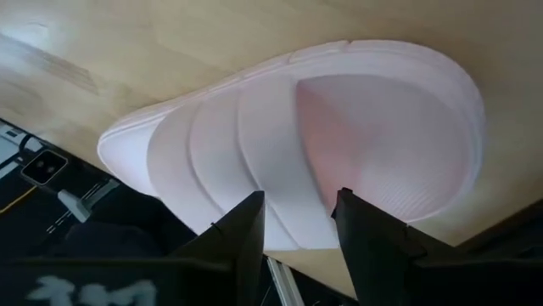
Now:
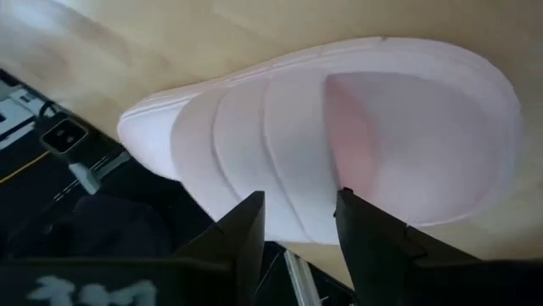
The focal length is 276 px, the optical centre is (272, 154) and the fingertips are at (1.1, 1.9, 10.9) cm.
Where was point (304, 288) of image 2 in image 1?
[288, 294]
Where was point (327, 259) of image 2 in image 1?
[310, 263]
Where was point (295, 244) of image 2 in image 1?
[275, 250]
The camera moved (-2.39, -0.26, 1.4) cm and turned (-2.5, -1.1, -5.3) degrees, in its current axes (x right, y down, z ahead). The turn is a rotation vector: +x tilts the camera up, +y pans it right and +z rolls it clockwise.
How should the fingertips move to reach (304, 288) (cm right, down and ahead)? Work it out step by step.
Match in image 1: (288, 294)
Lens distortion: small
Corrected for the turn = (288, 294) rotated by (2.5, 1.1, 5.3) degrees = (281, 280)
Shift in x = 281 - 304 = -23 px
Pixels from centre = 281 - 272 = 9 px
Depth = (focal length · move right - pixels from centre · move ahead) / shift = (276 · (-2.39) - 9 · 1.4) / (-23) = (-659.64 - 12.6) / (-23) = -672.24 / (-23) = 29.2 cm
Right of the camera = (x - centre x) · depth / focal length = (304 - 272) · 29.2 / 276 = 3.4 cm
Down from the camera = (y - centre y) · depth / focal length = (288 - 154) · 29.2 / 276 = 14.2 cm
Offset = (right, down, depth) - fingertips = (3.4, 14.2, 29.2) - (1.1, 1.9, 10.9) = (2.3, 12.3, 18.3) cm
Between the fingers? no
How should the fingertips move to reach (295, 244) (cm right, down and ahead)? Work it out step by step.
Match in image 1: (275, 250)
Lens distortion: small
Corrected for the turn = (275, 250) rotated by (2.5, 1.1, 5.3) degrees = (272, 237)
Shift in x = 272 - 295 = -23 px
Pixels from centre = 272 - 272 = 0 px
Depth = (focal length · move right - pixels from centre · move ahead) / shift = (276 · (-2.39) - 0 · 1.4) / (-23) = (-659.64 - 0) / (-23) = -659.64 / (-23) = 28.7 cm
Right of the camera = (x - centre x) · depth / focal length = (295 - 272) · 28.7 / 276 = 2.4 cm
Down from the camera = (y - centre y) · depth / focal length = (244 - 154) · 28.7 / 276 = 9.4 cm
Offset = (right, down, depth) - fingertips = (2.4, 9.4, 28.7) - (1.1, 1.9, 10.9) = (1.3, 7.5, 17.8) cm
Between the fingers? no
